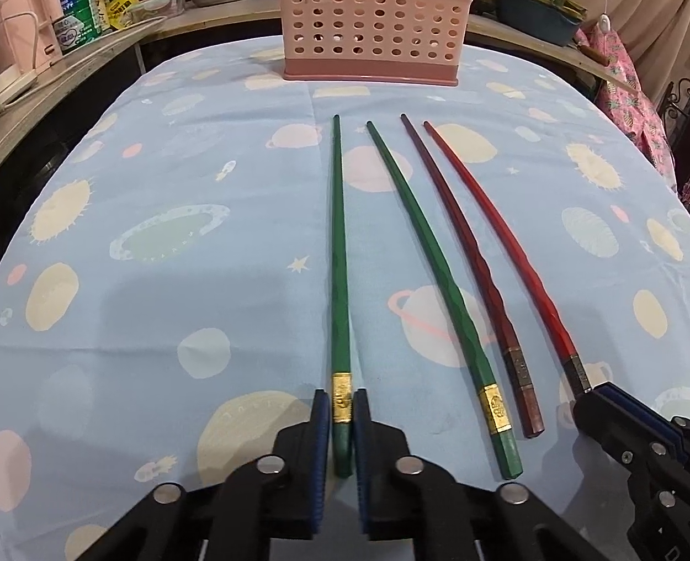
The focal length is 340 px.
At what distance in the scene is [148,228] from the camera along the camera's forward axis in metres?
0.176

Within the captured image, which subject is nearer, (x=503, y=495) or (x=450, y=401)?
(x=503, y=495)

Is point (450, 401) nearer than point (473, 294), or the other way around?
point (450, 401)

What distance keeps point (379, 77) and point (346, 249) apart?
9.30 inches

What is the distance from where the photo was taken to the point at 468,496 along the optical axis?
6.7 cm

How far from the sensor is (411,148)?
222mm

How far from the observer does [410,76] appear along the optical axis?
0.991ft

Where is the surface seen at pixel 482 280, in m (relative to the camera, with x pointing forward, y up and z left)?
(0.157, 0.001, -0.067)

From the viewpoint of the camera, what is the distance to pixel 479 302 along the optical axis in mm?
152

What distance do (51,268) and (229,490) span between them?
20.0cm

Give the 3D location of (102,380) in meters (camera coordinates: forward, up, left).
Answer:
(0.123, -0.043, 0.113)

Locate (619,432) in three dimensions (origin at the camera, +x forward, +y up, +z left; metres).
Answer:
(0.089, -0.055, -0.107)

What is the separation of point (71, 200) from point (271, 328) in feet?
0.693

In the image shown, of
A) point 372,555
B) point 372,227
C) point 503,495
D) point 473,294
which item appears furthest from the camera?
point 372,227

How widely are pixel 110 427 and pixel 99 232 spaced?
129mm

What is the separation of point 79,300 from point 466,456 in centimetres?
20.7

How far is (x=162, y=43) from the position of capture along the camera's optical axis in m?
0.489

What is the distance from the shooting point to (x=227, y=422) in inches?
4.64

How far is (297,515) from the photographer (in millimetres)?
62

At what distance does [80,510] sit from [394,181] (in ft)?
0.788

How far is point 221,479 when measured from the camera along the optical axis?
0.343ft

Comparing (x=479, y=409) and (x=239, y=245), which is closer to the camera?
(x=479, y=409)

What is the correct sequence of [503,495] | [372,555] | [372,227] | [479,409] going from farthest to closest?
[372,227], [479,409], [372,555], [503,495]
